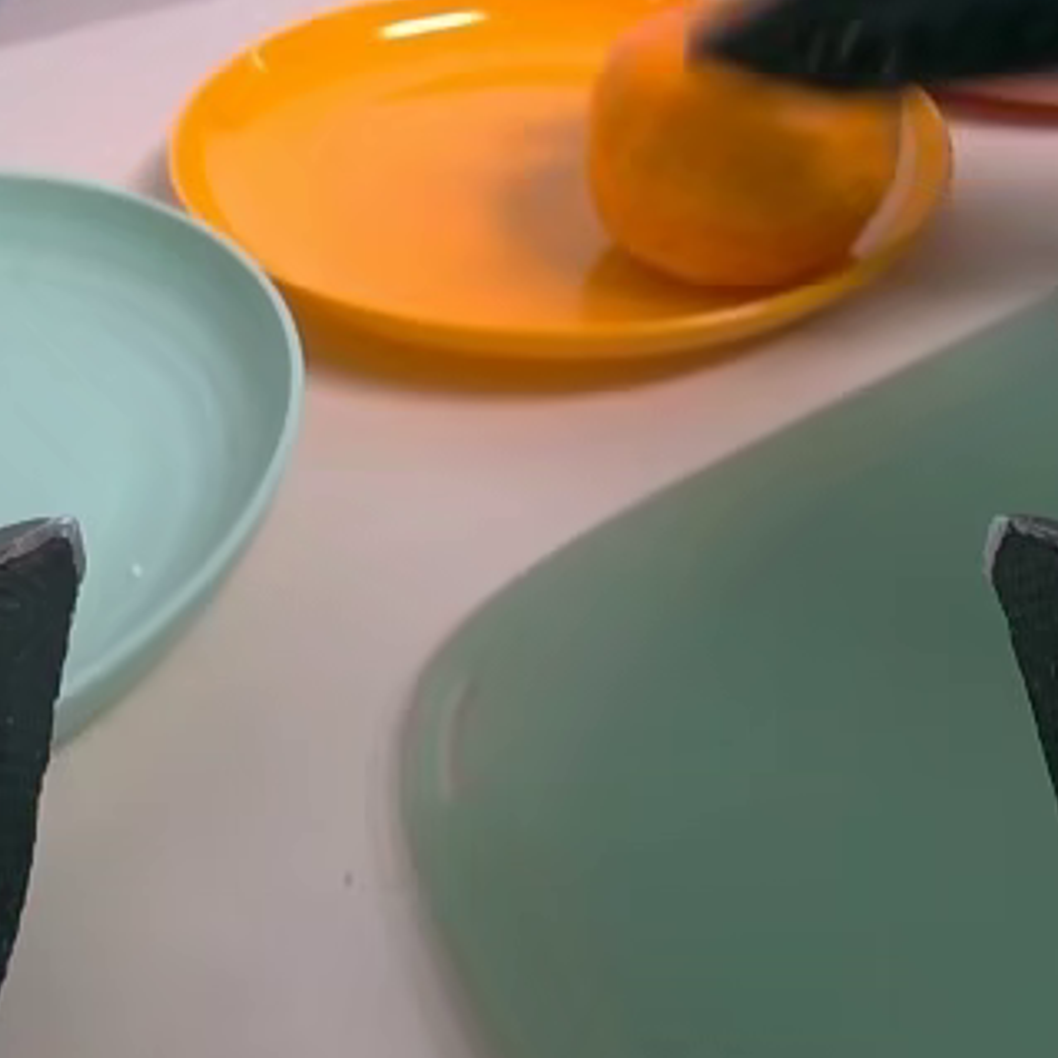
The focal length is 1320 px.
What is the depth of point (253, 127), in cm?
36.7
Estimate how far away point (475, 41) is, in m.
0.410
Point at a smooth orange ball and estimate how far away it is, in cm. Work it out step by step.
Position in the image: (734, 154)
Edges: (594, 91), (876, 230)
Size in the image = sqrt((876 - 594)^2 + (230 - 91)^2) = 314 px
True size: about 7.1 cm
Distance = focal length * true size / size in the image = 1320 * 7.1 / 314 = 29.8 cm
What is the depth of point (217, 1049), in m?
0.171
